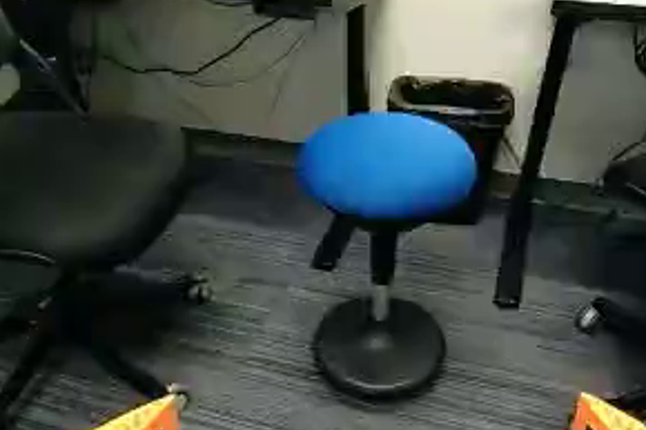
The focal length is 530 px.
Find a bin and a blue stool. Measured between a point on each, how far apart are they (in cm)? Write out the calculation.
Bin: at (477, 110), depth ≈ 153.3 cm
Blue stool: at (388, 172), depth ≈ 88.5 cm
Gap across the image ≈ 43.8 cm
Depth gap = 153.3 − 88.5 = 64.8 cm
Straight-line distance = √(gap across the image² + depth gap²) = √(43.8² + 64.8²) = 78.2 cm
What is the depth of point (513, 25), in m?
1.589
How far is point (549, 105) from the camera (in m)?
1.455
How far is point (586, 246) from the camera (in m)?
1.699
